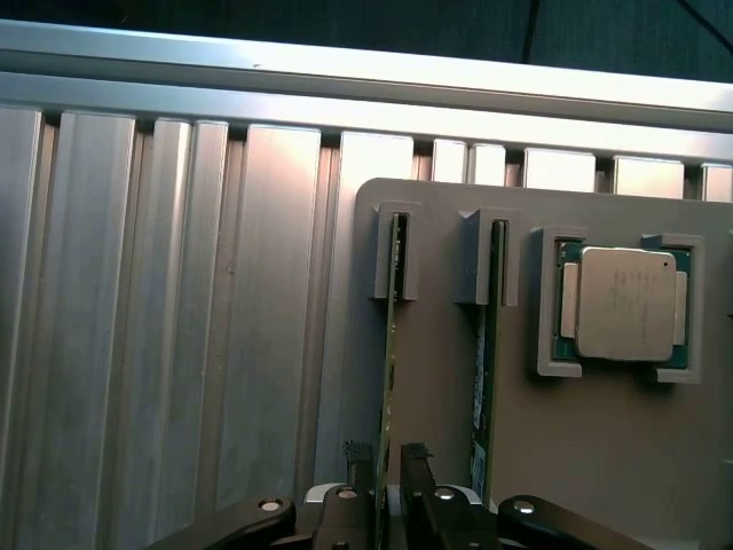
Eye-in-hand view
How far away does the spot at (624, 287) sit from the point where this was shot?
0.171m
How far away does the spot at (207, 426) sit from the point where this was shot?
0.187m
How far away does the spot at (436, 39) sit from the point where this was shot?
1.054m
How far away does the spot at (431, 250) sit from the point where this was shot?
0.185m
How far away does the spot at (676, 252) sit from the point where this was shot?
0.176m
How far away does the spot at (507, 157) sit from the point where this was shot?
0.198m
